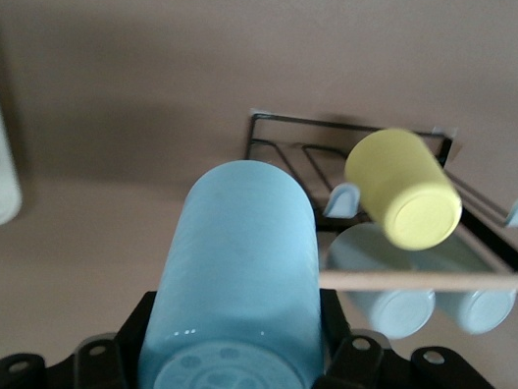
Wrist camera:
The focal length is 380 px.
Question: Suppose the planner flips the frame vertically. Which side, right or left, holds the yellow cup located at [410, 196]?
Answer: right

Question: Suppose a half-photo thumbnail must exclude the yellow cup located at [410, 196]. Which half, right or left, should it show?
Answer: left

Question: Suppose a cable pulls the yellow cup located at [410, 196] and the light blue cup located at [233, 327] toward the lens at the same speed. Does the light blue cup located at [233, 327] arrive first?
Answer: yes

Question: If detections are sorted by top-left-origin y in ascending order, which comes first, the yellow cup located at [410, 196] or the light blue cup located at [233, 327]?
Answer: the yellow cup

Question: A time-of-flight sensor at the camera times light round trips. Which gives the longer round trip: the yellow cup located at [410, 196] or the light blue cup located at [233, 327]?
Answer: the yellow cup

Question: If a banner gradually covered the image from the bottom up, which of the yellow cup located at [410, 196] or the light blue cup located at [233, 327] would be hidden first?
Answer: the light blue cup

